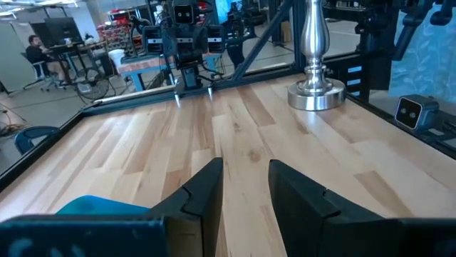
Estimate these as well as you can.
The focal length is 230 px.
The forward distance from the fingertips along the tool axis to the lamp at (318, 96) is 40.4 cm.
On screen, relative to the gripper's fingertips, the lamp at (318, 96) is higher.
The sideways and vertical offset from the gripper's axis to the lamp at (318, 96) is 18.2 cm right and 4.7 cm down.
